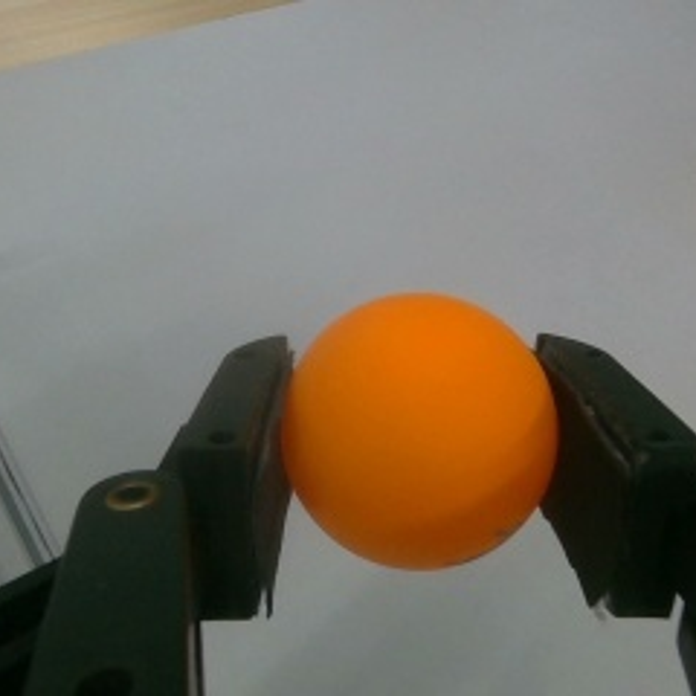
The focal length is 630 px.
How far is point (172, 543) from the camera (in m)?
0.061
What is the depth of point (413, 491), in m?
0.070
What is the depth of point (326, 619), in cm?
19.1
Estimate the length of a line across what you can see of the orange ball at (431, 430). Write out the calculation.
Physical span ≈ 3.5 cm
Edges: (282, 430), (555, 430)
Span in the image = 555 − 282 = 273 px
